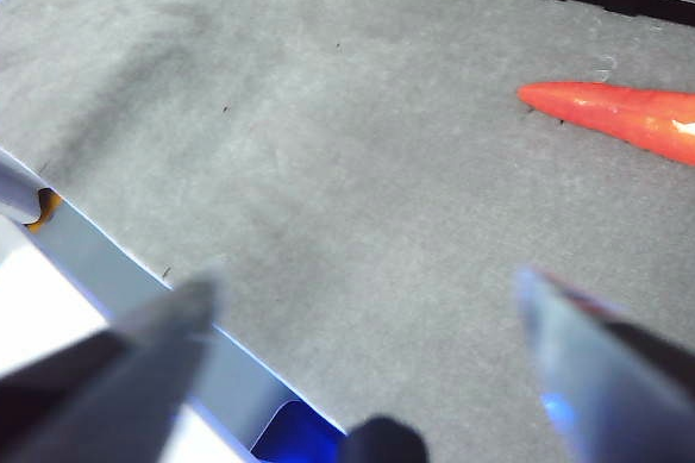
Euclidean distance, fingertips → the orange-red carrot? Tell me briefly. The orange-red carrot sits 26.4 centimetres from the gripper's fingertips.
